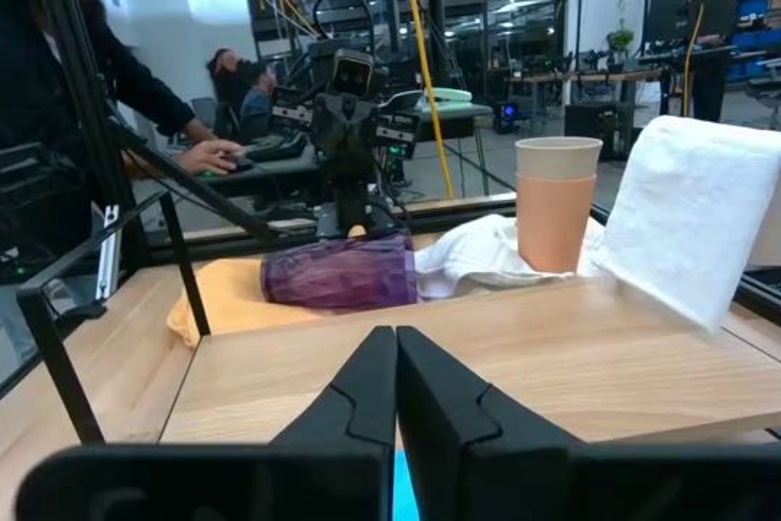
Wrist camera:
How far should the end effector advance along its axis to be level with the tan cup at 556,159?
14.2 in
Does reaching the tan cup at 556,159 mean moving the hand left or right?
Right
